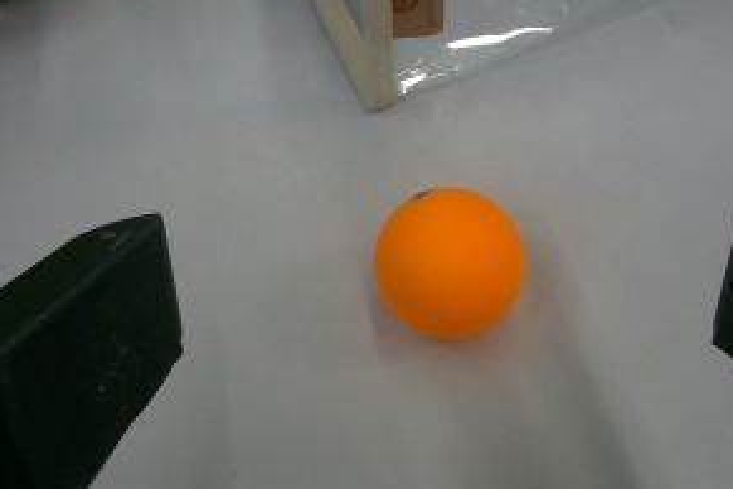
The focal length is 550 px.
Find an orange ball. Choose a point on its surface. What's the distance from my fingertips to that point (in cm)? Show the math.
Where the fingertips would meet: pixel (450, 273), depth ≈ 11.2 cm
Orange ball: pixel (449, 255), depth ≈ 13.3 cm
Ahead = object depth − fingertip depth = 13.3 − 11.2 = 2.1 cm
Right of the fingertips ≈ 0.1 cm
Down from the fingertips ≈ -0.3 cm
Distance = √(ahead² + right² + down²) = √(2.1² + 0.1² + (-0.3)²) = 2.1 cm
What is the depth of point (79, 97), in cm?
23.2
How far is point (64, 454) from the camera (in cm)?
6.2
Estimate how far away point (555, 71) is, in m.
0.204
